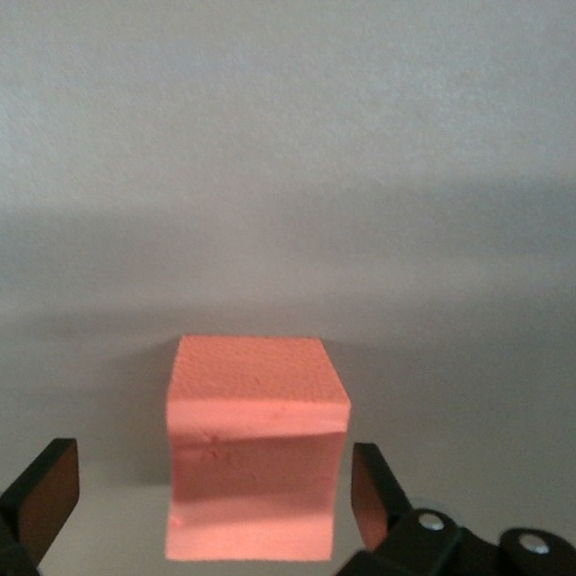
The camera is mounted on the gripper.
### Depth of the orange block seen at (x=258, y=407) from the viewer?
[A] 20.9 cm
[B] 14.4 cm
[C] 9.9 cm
B

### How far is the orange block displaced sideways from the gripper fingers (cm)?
1.5 cm to the right

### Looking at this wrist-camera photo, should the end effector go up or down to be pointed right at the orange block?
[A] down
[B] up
B

